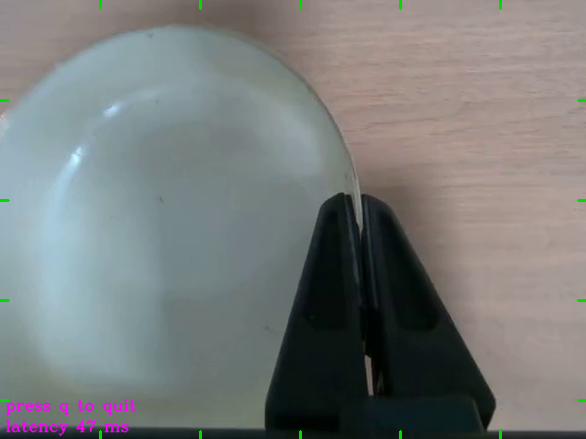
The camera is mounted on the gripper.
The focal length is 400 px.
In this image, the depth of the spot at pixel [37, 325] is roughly 6.4 in.
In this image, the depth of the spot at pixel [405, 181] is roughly 6.7 in.
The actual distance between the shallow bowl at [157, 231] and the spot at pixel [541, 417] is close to 6.3 in.
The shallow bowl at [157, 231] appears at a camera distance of 6.6 in.
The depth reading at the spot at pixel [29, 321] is 6.4 in.
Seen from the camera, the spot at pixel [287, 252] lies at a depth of 6.0 in.
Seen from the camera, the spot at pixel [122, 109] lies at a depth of 6.5 in.
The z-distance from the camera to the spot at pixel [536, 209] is 6.1 in.
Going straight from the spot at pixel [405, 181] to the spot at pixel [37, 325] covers 6.3 in.
